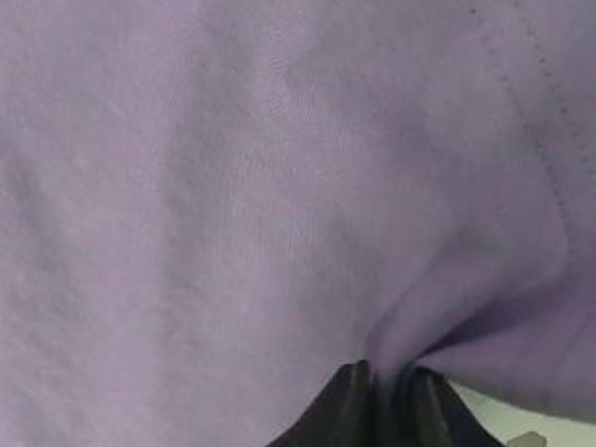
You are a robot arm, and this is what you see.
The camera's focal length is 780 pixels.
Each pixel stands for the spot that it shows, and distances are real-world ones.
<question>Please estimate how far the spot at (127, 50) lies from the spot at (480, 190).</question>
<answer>~2.5 in</answer>
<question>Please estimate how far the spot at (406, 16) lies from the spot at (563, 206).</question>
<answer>~1.6 in</answer>
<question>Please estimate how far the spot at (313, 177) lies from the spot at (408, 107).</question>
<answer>~0.8 in</answer>
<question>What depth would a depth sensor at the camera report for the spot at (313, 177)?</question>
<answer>~5.5 in</answer>
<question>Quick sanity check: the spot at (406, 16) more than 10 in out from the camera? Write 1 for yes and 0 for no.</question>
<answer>0</answer>
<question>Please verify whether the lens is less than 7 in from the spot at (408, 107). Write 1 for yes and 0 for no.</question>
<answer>1</answer>
